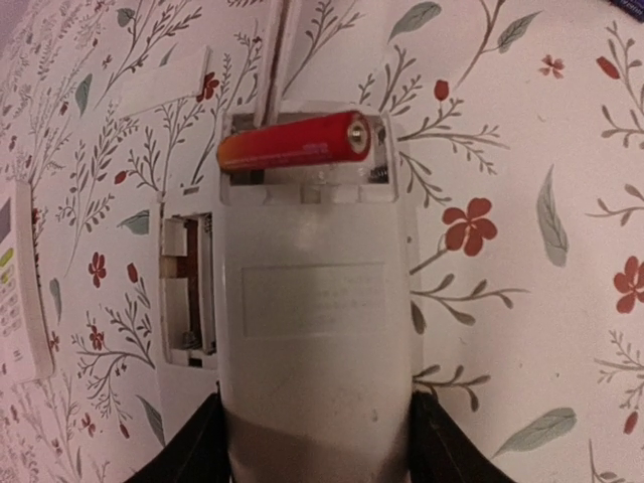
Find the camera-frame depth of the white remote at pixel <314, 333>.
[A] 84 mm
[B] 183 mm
[A] 84 mm
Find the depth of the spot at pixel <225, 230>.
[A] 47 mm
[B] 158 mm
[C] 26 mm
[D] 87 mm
[D] 87 mm
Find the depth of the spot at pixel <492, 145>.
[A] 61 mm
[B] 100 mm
[B] 100 mm
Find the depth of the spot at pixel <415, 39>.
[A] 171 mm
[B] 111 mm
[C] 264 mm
[B] 111 mm
